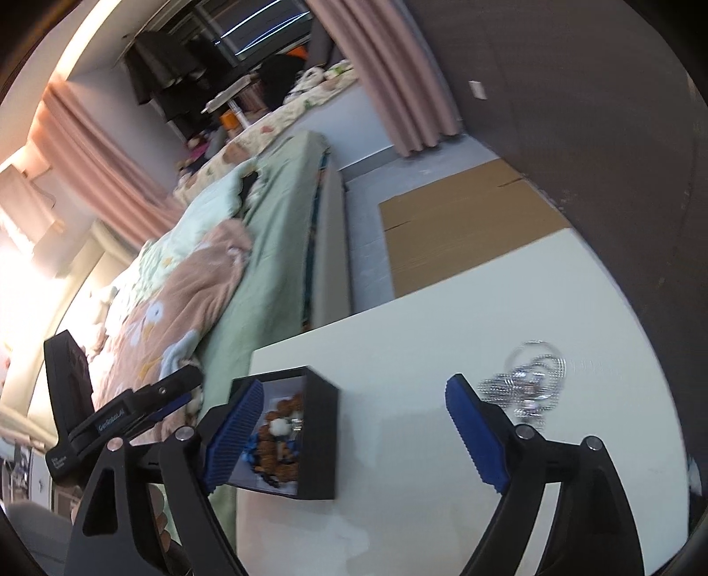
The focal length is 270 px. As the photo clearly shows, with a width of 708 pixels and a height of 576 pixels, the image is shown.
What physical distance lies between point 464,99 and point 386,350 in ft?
4.856

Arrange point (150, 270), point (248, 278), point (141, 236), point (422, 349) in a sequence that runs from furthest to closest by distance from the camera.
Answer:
point (141, 236) > point (150, 270) > point (248, 278) > point (422, 349)

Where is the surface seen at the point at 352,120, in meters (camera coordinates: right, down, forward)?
(-0.013, -1.091, 1.357)

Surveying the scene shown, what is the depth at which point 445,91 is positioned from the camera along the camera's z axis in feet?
3.760

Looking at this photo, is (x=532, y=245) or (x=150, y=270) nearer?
(x=532, y=245)

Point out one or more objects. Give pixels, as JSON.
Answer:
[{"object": "chain", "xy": [529, 381]}]

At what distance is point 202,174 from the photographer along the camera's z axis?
1.523m

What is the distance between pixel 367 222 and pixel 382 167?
0.570m

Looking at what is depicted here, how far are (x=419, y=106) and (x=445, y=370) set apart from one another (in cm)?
147.6

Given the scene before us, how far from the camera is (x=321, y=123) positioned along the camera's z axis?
1.357 m

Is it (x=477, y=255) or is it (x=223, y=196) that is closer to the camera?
(x=223, y=196)

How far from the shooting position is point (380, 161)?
1561 mm

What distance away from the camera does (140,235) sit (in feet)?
5.564

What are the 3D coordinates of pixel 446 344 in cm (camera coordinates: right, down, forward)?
(8.7, 3.8, 24.5)

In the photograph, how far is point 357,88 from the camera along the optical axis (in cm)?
119.8

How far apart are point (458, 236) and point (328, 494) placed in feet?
3.070

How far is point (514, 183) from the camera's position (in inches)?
36.59

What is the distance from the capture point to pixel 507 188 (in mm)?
940
